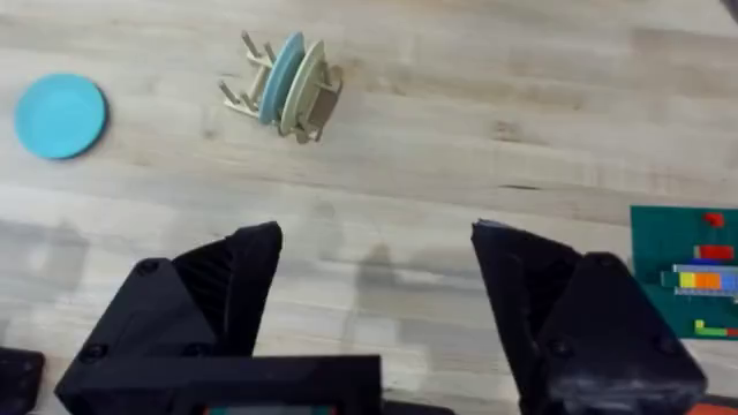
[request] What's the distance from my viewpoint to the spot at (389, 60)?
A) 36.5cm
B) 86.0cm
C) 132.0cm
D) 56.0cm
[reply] D
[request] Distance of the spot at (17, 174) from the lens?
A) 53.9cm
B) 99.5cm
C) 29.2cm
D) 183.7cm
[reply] A
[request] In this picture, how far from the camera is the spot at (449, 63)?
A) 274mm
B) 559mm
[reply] B
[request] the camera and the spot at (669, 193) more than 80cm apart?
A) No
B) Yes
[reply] A
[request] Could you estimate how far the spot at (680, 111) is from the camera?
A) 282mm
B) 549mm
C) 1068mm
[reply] B
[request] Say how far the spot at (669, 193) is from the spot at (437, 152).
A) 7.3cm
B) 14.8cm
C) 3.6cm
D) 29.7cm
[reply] D
